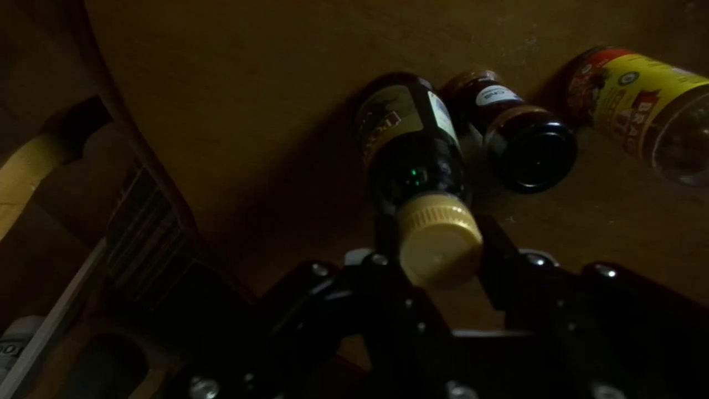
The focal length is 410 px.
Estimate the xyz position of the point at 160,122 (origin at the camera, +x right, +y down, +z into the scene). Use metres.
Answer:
(-0.160, -0.064, 0.330)

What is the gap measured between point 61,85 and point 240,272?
973mm

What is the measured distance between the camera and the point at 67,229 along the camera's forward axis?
4.236 ft

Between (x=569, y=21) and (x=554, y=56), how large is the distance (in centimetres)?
2.7

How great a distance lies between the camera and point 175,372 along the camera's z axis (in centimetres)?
87.1

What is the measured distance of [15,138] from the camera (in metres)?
1.118

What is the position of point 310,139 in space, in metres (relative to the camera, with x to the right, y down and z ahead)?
(-0.040, -0.053, 0.350)

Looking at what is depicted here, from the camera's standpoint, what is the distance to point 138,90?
0.315 m

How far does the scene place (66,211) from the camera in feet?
4.122

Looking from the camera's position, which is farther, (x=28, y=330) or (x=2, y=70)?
(x=28, y=330)

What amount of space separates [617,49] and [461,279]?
0.886 feet

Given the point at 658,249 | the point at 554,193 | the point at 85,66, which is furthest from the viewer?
the point at 658,249

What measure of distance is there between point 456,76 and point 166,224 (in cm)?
64.2

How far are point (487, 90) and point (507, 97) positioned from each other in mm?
20

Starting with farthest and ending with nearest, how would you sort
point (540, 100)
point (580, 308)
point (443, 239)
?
point (540, 100) → point (443, 239) → point (580, 308)

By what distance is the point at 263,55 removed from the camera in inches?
12.18

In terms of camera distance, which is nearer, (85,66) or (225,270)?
(85,66)

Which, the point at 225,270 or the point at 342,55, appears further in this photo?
the point at 225,270

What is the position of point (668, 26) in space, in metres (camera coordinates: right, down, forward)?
(0.251, -0.141, 0.329)

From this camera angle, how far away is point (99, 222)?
1.288 meters

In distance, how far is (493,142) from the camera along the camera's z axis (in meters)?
0.256

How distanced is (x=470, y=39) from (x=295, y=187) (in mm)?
194

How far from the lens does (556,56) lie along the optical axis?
33.2 centimetres
